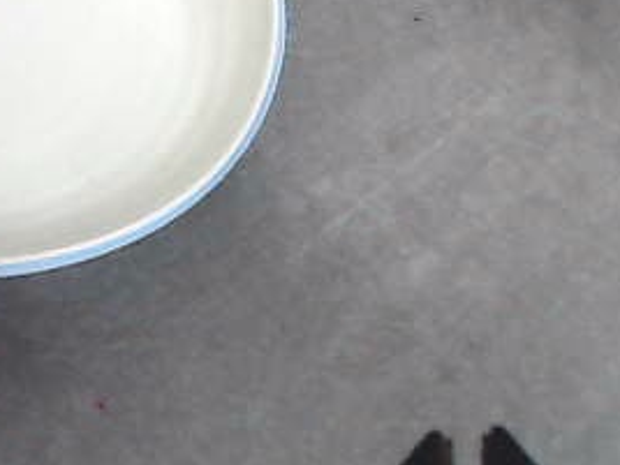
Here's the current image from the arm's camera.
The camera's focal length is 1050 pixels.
Query: Report the depth value at pixel column 491, row 174.
Result: It's 39.9 cm away.
Query: How far away does pixel column 394, row 301 sit from the point where this was shot?
Result: Its depth is about 36.6 cm.
Query: Give a pixel on the blue plate, and its distance along the optical axis in centimetres.
Result: column 149, row 225, 29.1 cm
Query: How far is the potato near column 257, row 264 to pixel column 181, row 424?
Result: The camera can't see the potato from here.
